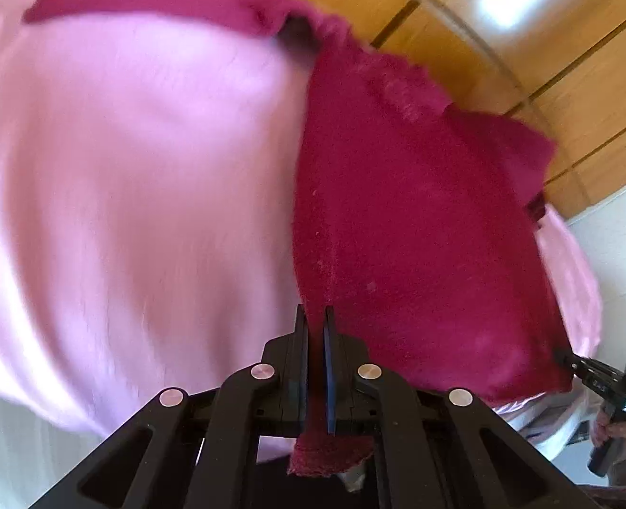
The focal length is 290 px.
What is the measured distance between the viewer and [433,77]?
505mm

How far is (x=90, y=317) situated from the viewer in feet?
0.29

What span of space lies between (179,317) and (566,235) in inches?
43.94

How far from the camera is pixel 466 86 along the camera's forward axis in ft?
1.69

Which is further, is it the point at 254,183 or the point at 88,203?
the point at 254,183

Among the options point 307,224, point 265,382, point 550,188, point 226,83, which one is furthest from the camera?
point 550,188

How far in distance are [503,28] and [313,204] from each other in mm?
616

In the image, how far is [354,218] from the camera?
160 millimetres

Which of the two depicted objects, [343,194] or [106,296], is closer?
[106,296]

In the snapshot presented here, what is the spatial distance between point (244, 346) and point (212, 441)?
7.1cm

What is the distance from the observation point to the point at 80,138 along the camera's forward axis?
0.11m

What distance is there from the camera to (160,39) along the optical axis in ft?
0.52

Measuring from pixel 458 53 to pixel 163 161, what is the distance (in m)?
0.61

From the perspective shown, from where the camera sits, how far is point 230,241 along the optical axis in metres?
0.14

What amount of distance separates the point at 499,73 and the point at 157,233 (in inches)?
28.35

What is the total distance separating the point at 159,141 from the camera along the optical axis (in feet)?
0.44

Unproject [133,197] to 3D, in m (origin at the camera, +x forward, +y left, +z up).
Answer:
(0.118, 0.085, 0.026)

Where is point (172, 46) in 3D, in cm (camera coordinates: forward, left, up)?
(16.3, 10.9, 15.7)

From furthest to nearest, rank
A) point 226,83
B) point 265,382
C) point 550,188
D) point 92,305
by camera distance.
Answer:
point 550,188
point 226,83
point 92,305
point 265,382

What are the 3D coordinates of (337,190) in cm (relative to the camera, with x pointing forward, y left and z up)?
(16.7, -1.4, 3.7)

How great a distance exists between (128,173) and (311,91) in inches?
6.15

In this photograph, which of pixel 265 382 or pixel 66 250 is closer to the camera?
pixel 265 382

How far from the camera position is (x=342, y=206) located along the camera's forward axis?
0.16m
